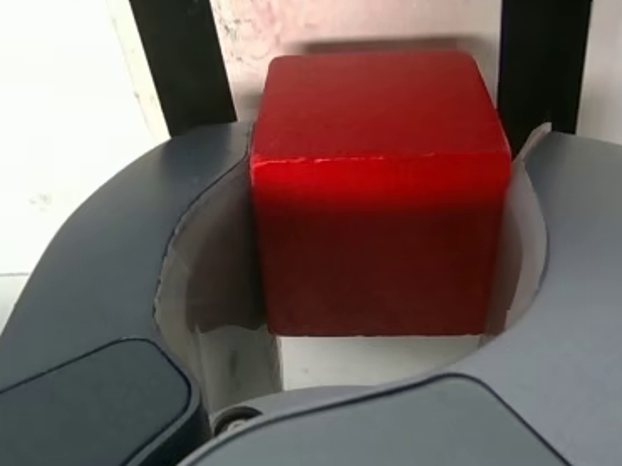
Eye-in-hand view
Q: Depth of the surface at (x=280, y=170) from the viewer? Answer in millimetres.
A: Approximately 100 millimetres
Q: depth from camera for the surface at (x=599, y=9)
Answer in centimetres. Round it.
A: Approximately 14 centimetres
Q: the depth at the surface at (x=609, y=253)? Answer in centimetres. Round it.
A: Approximately 8 centimetres
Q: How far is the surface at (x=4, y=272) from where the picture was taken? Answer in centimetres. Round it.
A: Approximately 20 centimetres
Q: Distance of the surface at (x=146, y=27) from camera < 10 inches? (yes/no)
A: Yes
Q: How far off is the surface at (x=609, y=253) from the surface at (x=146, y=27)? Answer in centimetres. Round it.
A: Approximately 11 centimetres
